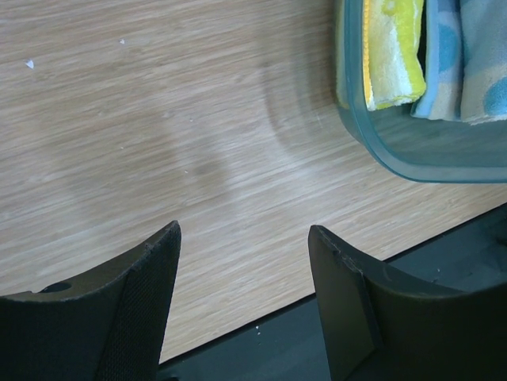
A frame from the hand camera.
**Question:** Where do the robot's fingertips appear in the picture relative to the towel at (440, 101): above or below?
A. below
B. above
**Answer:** A.

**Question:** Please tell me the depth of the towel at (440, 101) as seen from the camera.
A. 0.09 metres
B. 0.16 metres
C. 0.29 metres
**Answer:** C.

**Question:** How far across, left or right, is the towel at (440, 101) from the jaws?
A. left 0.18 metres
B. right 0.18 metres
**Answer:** B.

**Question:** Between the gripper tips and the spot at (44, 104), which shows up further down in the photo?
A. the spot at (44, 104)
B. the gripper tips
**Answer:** B.

